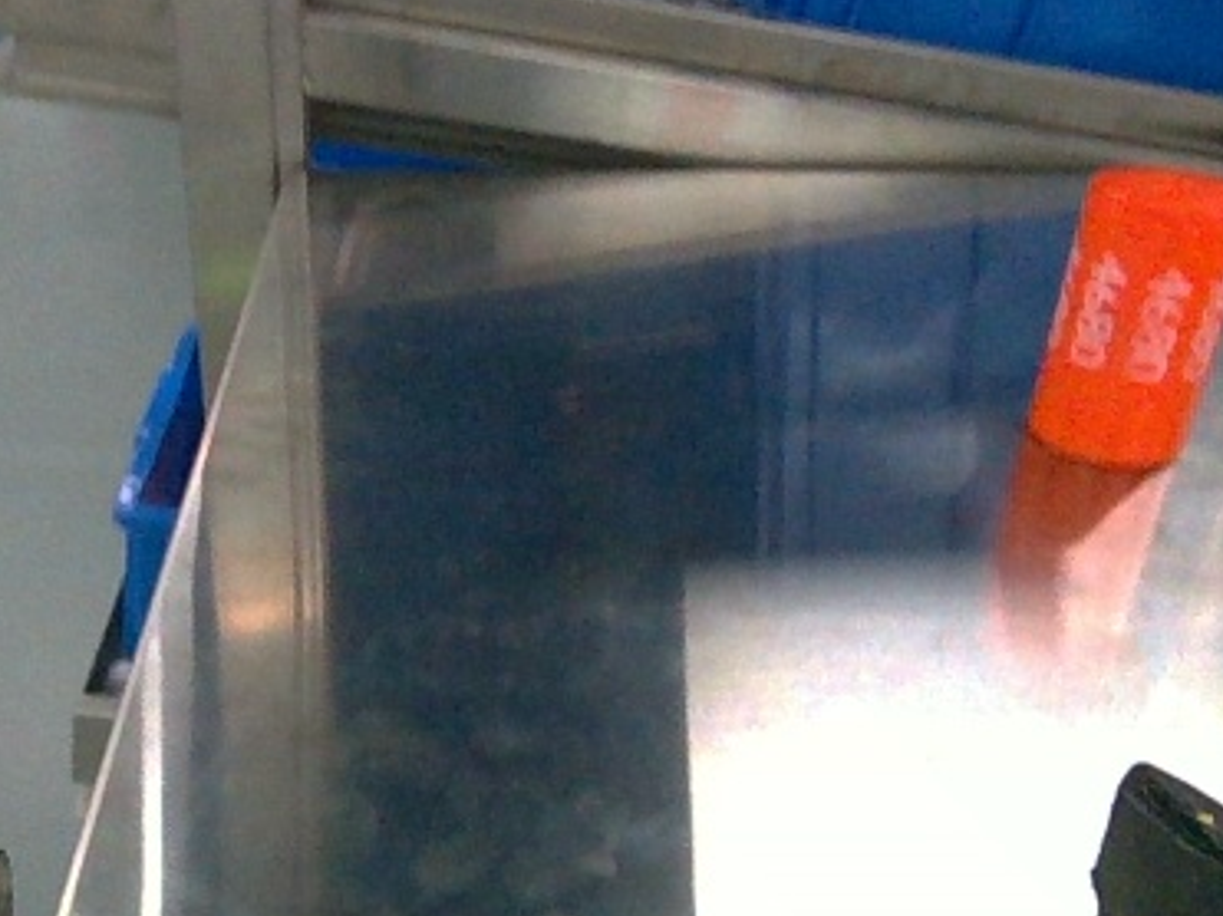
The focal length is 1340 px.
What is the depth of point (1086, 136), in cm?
74.0
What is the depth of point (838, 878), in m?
0.269
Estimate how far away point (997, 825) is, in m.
0.284
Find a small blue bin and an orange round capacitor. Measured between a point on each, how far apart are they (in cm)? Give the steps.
Small blue bin: at (169, 443), depth ≈ 105.2 cm
Orange round capacitor: at (1165, 238), depth ≈ 38.9 cm
Offset across the image ≈ 41.9 cm
Depth offset = 105.2 − 38.9 = 66.3 cm
Distance = √(offset across the image² + depth offset²) = √(41.9² + 66.3²) = 78.4 cm
